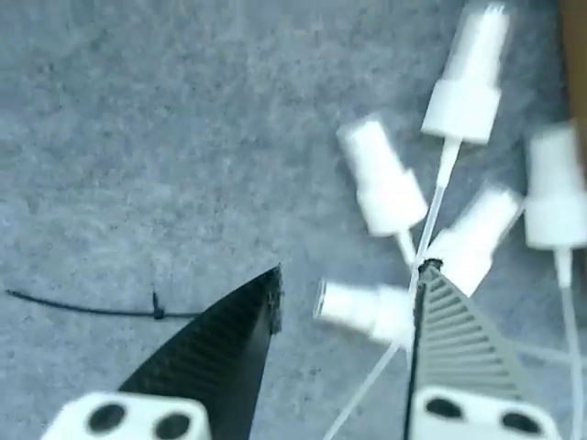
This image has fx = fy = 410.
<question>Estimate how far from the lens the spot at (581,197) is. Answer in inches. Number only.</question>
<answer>5.4</answer>
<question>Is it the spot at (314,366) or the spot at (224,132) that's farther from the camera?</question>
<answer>spot at (314,366)</answer>
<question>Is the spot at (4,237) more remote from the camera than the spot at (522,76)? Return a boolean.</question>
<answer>true</answer>
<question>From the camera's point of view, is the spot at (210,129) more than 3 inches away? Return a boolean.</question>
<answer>true</answer>
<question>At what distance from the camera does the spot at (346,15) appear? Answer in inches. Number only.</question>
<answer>5.7</answer>
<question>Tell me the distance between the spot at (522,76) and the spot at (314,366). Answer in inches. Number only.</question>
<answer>5.8</answer>
